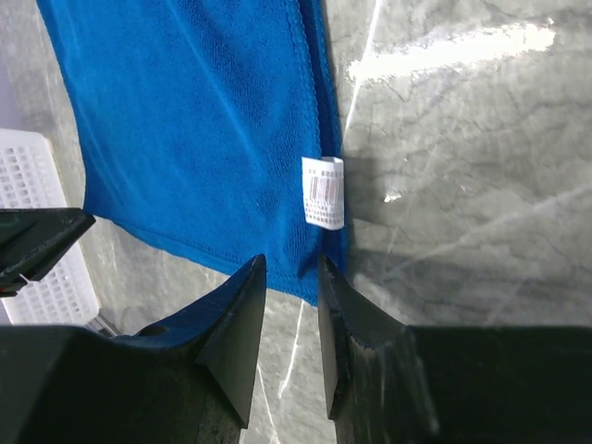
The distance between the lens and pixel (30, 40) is 417 millimeters.
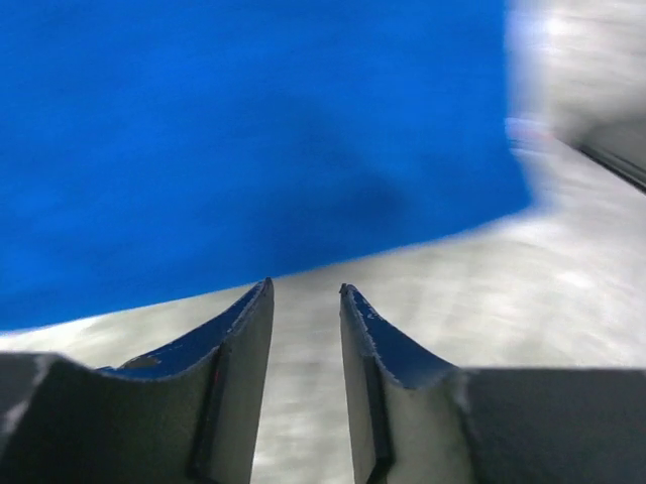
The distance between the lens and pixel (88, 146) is 173 millimeters.
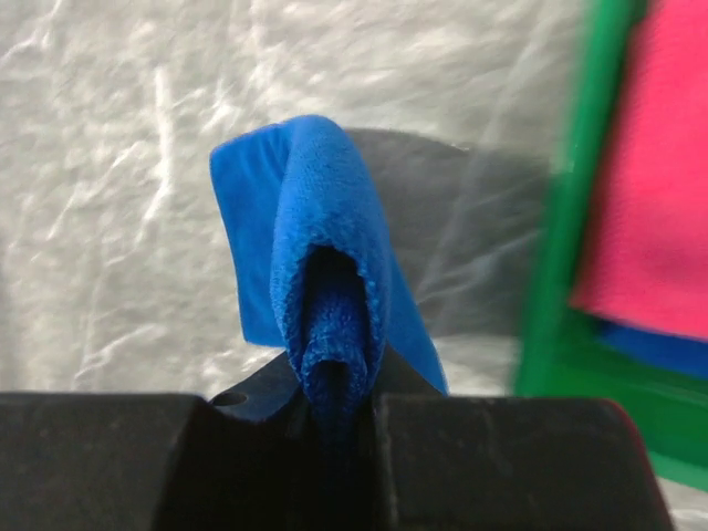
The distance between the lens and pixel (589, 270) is 204 millimeters.
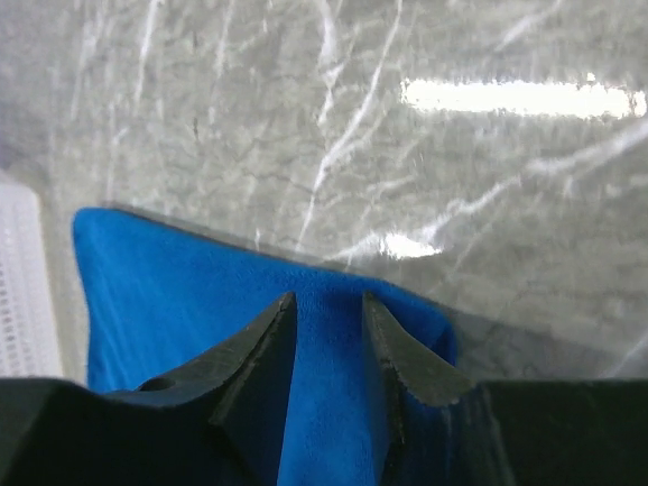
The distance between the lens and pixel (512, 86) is 106 millimeters.
